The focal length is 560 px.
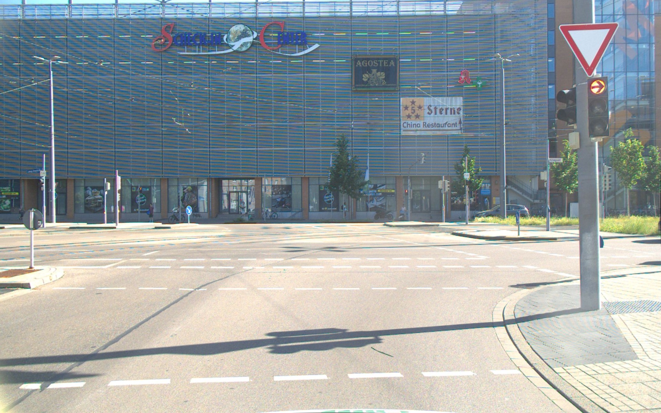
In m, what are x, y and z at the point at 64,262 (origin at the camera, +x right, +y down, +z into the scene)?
(-6.67, 1.40, 13.69)

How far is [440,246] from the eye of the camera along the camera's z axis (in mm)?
18782

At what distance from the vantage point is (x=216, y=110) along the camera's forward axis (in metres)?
62.9

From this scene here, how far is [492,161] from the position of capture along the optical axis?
62.6 metres

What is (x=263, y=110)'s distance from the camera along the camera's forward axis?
6286cm

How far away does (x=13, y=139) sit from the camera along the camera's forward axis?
206 ft

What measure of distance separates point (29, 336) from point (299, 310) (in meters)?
3.43

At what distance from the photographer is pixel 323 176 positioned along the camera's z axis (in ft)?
205

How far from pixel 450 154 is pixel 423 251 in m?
46.9

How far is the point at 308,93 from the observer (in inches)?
2468

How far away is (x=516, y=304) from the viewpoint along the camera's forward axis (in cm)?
883

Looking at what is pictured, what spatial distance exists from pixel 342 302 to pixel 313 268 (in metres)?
3.90

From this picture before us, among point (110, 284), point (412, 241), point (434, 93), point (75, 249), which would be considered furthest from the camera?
point (434, 93)

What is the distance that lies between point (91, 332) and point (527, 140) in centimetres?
6126

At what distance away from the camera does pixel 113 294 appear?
904 cm

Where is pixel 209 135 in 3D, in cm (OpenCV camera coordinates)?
(-1427, -734, 6281)

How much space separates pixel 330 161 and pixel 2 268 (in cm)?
5094

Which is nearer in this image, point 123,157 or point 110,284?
point 110,284

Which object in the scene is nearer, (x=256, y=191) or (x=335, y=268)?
(x=335, y=268)

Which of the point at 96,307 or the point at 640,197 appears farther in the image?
the point at 640,197

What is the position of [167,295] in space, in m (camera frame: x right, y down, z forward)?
(-2.74, 1.44, 9.06)

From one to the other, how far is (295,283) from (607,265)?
8.20 meters

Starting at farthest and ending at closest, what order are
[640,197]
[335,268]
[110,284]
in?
[640,197] → [335,268] → [110,284]
